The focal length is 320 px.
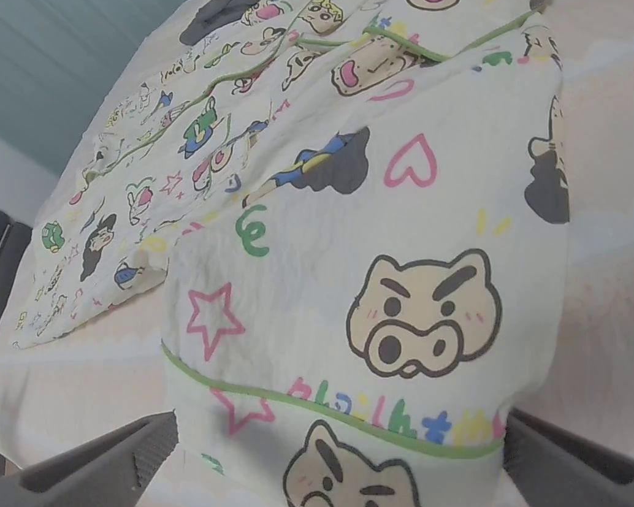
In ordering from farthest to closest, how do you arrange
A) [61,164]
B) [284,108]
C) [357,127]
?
[61,164]
[284,108]
[357,127]

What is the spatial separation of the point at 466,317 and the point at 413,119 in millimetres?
83

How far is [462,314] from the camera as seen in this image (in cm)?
8.6

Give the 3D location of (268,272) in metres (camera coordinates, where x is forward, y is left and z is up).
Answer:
(0.120, 0.019, -0.007)

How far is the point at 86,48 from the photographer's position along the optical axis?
124.4 centimetres

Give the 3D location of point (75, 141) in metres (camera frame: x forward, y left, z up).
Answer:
(1.681, 1.561, 0.728)

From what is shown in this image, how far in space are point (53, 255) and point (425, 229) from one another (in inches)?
18.54

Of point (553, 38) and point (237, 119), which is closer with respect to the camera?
point (553, 38)

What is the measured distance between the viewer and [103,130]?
0.549m

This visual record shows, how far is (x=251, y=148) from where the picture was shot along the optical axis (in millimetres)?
168

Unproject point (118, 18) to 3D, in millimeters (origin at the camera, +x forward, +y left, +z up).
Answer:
(1166, 963, 1146)

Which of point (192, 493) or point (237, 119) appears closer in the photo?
point (192, 493)

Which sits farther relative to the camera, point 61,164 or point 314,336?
point 61,164

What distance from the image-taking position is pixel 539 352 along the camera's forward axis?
7.5 cm

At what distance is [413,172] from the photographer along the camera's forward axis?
11.3cm

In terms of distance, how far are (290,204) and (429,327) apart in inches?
2.84

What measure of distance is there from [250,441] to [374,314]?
2.56 inches

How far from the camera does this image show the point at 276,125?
0.539ft

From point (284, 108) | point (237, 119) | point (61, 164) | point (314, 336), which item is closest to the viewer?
point (314, 336)

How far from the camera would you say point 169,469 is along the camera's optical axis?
12.4 cm

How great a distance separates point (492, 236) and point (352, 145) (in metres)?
0.070

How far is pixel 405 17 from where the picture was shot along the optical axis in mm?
131

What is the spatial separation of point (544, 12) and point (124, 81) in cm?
94.2
